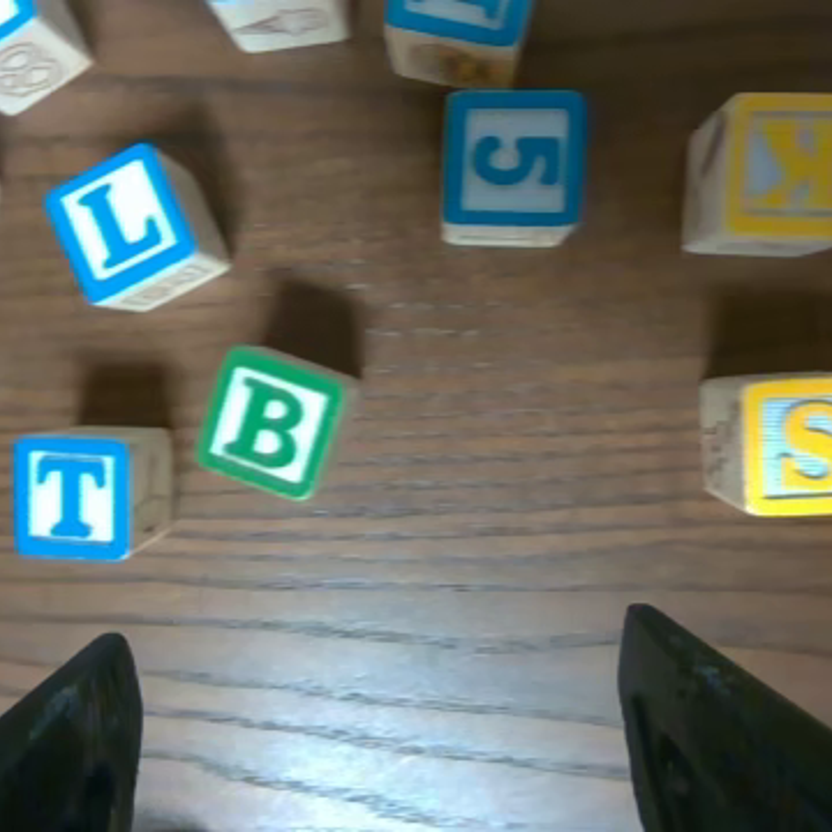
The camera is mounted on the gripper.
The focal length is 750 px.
The estimated width of the green-topped cube at 280,400 is 3.1 cm.
The distance between the lens and the green-topped cube at 280,400 is 17.7 cm.
